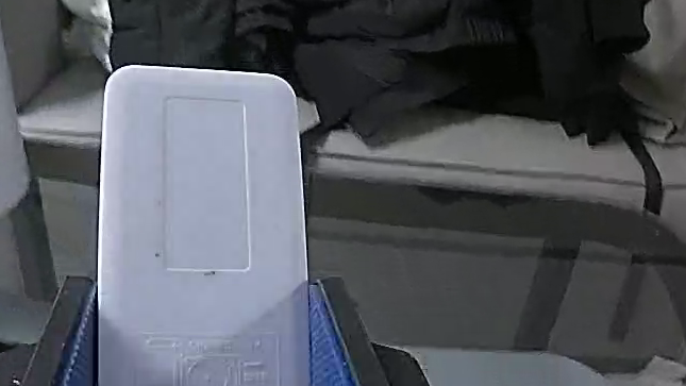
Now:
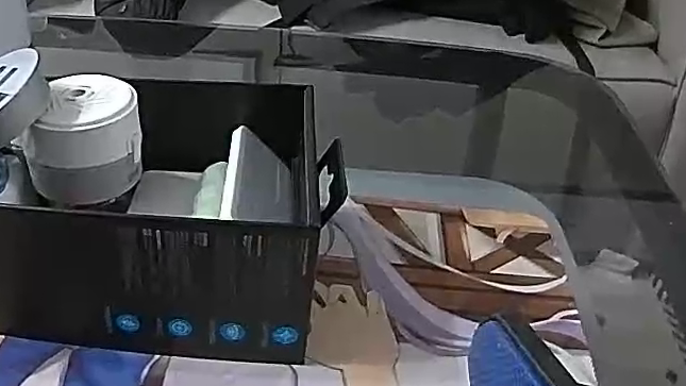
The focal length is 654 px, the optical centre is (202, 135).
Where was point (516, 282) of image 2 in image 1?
out of view
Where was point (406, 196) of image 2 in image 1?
out of view
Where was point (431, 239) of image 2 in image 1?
out of view
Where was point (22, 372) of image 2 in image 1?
out of view
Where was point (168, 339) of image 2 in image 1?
out of view
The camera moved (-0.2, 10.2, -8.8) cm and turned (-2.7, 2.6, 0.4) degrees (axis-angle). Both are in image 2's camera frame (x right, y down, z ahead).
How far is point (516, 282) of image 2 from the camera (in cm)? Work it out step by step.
Same point in image 1: out of view, so can't triangulate
Depth ≈ 29.2 cm
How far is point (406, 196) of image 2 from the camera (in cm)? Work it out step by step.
Same point in image 1: out of view, so can't triangulate
Depth ≈ 36.6 cm
